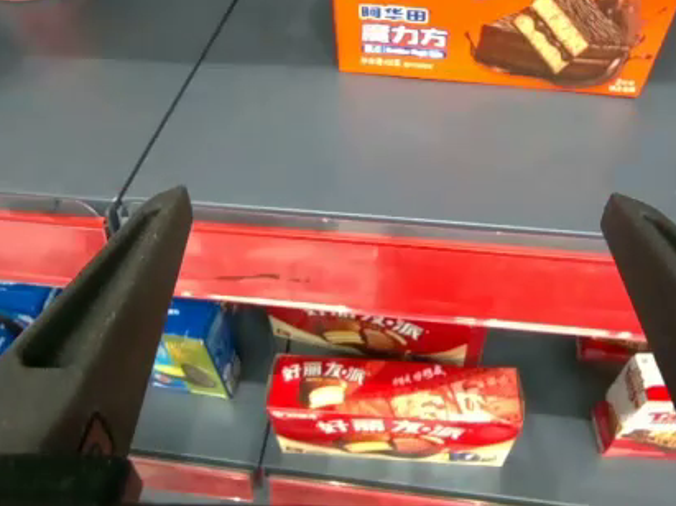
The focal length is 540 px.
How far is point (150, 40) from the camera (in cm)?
35.9
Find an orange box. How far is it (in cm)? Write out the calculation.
Pixel: (507, 10)
Opposite edges: (334, 13), (675, 13)
Apparent size = 675 − 334 = 341 px
Physical size ≈ 17.2 cm
Distance = focal length × physical size ÷ apparent size = 540 × 17.2 ÷ 341 = 27.2 cm
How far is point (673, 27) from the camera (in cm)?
34.9
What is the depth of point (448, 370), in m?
0.50
